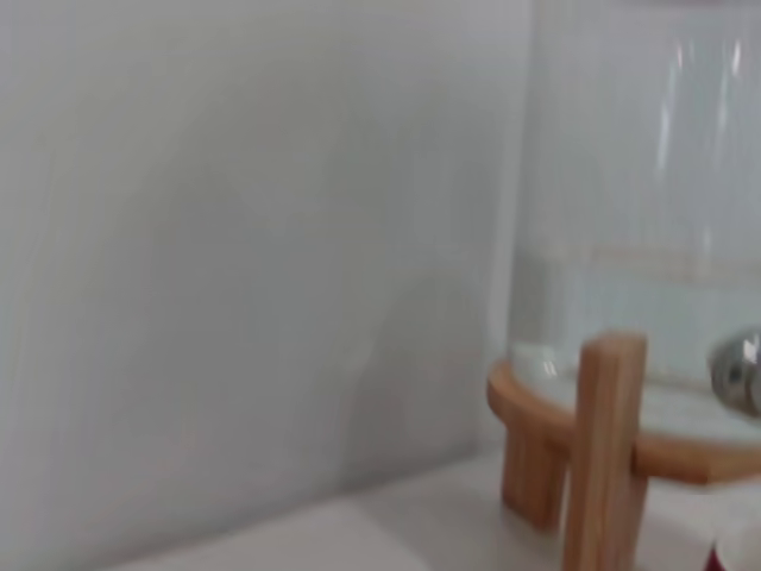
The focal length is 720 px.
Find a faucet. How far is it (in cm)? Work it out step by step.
Pixel: (743, 372)
Edges: (734, 334), (734, 409)
Size in pixels = 409 - 334 = 75 px
Actual size ≈ 2.7 cm
Depth = focal length · actual size / size in pixels = 720 · 2.7 / 75 = 25.9 cm
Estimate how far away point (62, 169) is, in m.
0.303
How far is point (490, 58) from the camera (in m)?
0.439
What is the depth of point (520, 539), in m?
0.401
